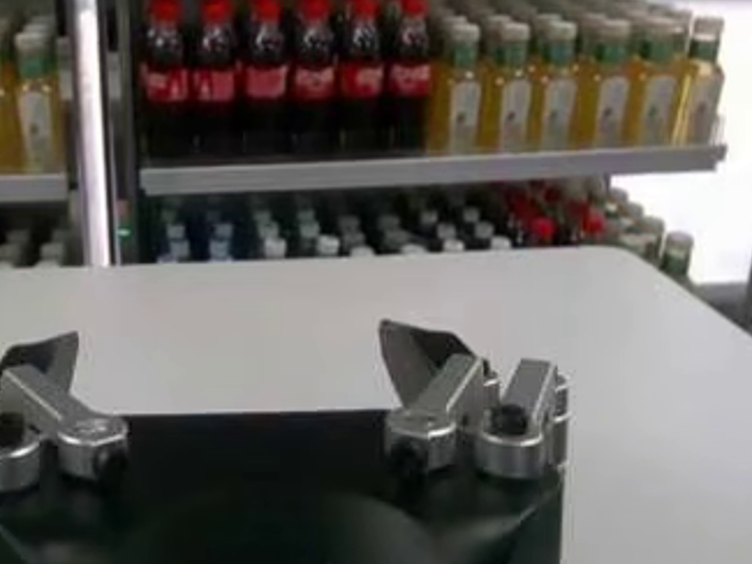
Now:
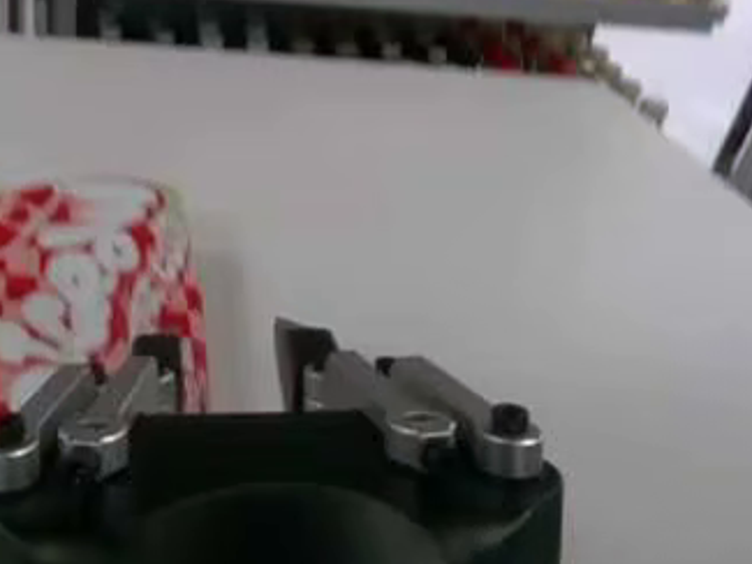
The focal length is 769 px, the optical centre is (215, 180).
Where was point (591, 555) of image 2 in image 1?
out of view
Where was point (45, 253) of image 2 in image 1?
hidden
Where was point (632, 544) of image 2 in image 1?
out of view
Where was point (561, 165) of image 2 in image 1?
[598, 325]
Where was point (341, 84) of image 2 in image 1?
[405, 274]
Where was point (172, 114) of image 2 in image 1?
[279, 318]
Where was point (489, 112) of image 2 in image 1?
[531, 284]
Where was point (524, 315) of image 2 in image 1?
[589, 456]
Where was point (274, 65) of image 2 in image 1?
[348, 265]
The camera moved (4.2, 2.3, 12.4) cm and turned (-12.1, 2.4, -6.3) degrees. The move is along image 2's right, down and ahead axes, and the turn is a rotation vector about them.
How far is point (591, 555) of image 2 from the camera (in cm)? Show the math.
Match in image 1: out of view, so can't triangulate
Estimated depth: about 22.8 cm
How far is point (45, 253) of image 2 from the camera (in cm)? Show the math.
Match in image 1: hidden, so can't triangulate
Estimated depth: about 26.5 cm
